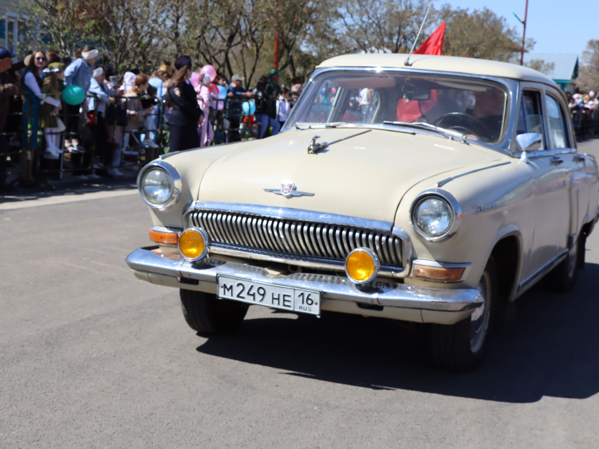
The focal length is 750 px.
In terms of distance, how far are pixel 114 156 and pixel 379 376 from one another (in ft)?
30.5

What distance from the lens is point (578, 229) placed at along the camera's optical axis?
19.6 feet

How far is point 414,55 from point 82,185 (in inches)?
295

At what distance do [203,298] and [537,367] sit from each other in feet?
6.80

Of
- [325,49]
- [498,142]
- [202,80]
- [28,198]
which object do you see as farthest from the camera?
[325,49]

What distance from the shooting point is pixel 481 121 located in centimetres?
489

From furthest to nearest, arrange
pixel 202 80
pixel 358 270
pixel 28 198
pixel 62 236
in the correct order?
pixel 202 80, pixel 28 198, pixel 62 236, pixel 358 270

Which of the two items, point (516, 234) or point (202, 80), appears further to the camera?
point (202, 80)

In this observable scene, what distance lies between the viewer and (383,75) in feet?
17.0

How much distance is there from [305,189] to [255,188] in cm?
29

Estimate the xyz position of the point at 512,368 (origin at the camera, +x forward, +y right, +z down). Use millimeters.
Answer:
(4494, 1271, 863)

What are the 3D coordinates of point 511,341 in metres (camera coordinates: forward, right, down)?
(5.04, 1.42, 0.79)

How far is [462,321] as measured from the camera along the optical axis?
4060 mm

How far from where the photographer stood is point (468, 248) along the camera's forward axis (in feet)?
12.5

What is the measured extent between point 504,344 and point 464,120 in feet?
4.93

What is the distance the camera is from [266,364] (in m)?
4.38

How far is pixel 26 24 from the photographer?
60.5ft

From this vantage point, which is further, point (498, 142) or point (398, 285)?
point (498, 142)

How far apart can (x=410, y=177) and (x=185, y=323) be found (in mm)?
1975

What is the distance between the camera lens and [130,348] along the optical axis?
452 cm

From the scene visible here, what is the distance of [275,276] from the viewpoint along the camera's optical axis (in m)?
3.96

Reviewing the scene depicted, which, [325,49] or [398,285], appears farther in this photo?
[325,49]

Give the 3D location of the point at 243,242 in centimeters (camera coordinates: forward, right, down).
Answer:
(416, -31, 10)
